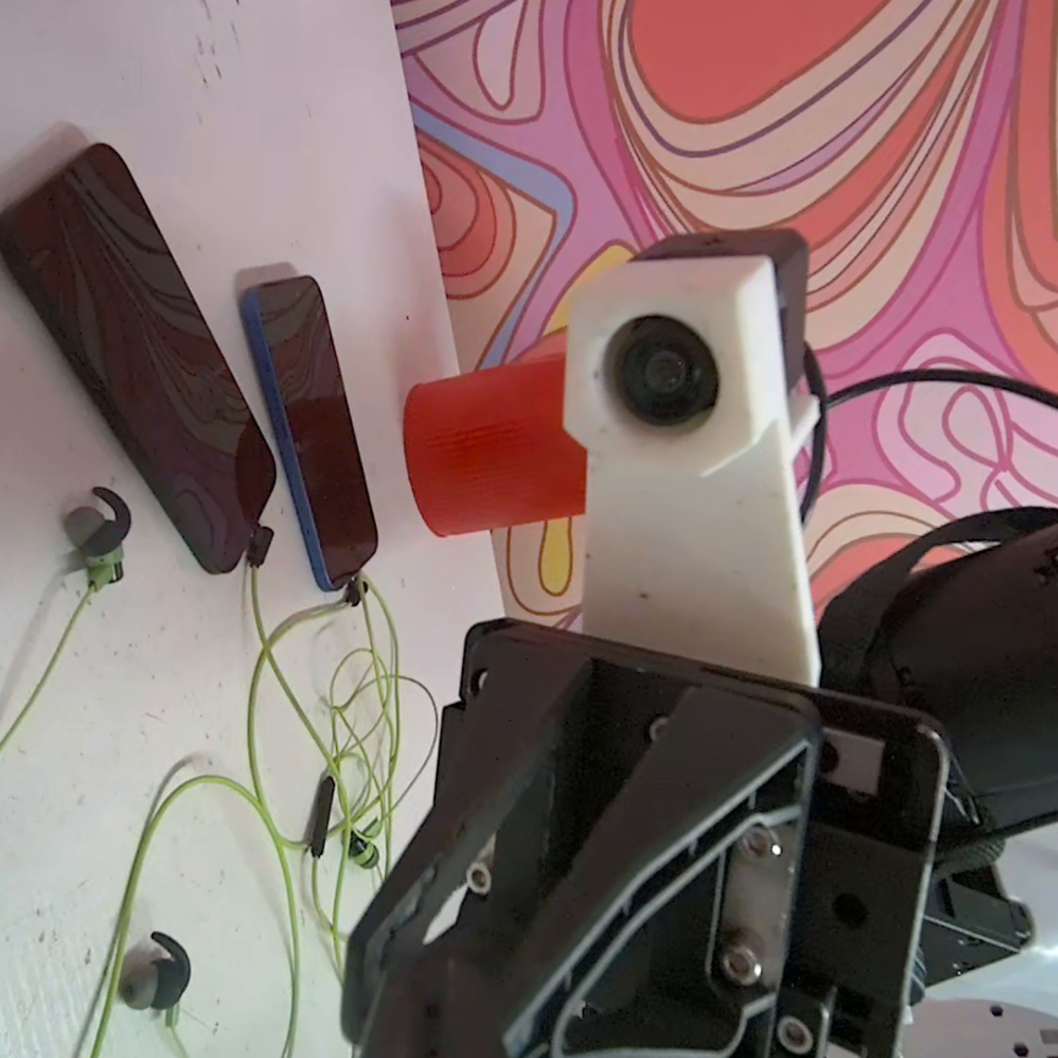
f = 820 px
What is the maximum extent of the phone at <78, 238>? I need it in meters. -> around 0.143 m
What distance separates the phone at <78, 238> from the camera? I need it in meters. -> 0.278 m.
